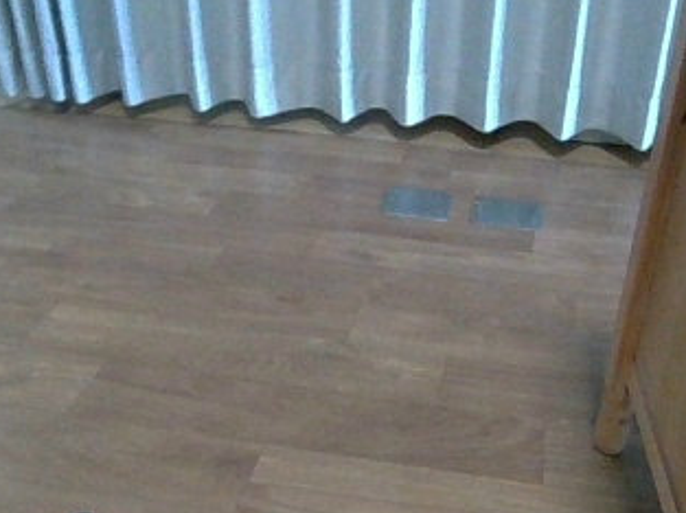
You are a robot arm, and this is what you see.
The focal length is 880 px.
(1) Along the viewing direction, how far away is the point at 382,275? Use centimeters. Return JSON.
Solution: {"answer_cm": 138.7}
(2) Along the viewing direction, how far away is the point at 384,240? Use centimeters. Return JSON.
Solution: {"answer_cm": 151.3}
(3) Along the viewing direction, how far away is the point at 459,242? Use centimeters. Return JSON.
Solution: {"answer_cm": 150.7}
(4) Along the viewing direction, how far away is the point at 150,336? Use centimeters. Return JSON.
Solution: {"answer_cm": 120.1}
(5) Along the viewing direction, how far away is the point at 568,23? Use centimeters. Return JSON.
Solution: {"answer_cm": 182.2}
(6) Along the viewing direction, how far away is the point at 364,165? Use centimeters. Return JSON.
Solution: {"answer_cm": 185.2}
